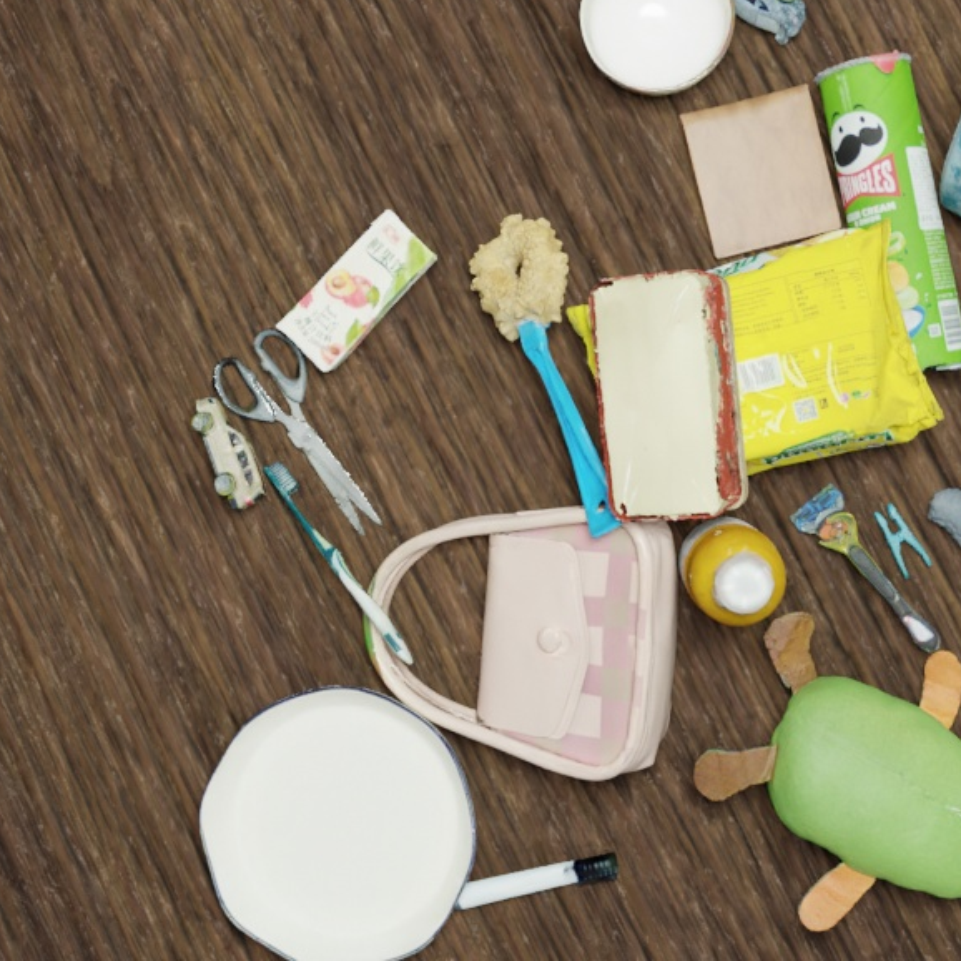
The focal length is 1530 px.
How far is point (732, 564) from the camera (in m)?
1.024
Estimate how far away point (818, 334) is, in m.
1.063
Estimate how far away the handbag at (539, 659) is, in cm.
112.7
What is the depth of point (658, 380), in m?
1.001
